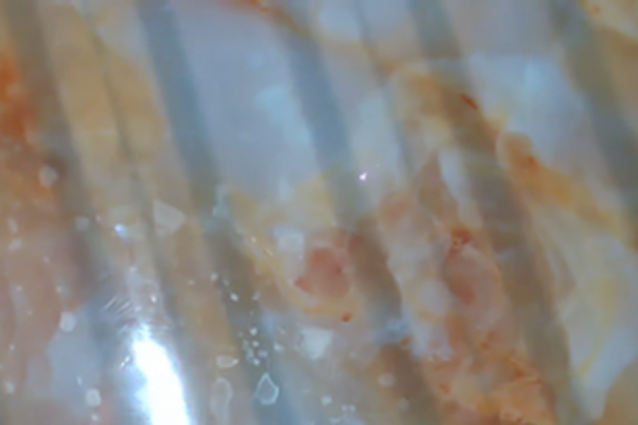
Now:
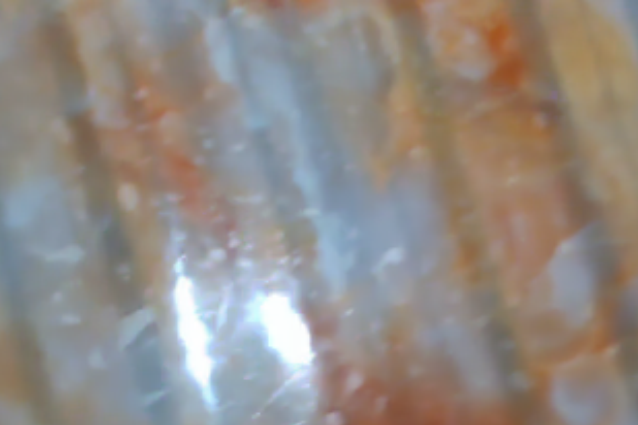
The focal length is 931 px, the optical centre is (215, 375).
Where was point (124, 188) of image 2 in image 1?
out of view
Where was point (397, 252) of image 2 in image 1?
out of view
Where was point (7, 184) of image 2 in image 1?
out of view
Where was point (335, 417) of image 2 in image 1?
out of view
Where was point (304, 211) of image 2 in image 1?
out of view
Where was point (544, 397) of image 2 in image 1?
out of view
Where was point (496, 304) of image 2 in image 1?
out of view
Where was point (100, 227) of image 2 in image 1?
out of view
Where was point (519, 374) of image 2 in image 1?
out of view
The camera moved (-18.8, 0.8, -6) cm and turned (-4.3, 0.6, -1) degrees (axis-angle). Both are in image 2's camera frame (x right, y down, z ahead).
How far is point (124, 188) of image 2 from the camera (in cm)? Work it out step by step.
In image 1: out of view, so can't triangulate
Estimated depth ≈ 37.8 cm
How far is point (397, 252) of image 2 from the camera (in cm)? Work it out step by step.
In image 1: out of view, so can't triangulate
Estimated depth ≈ 37.0 cm
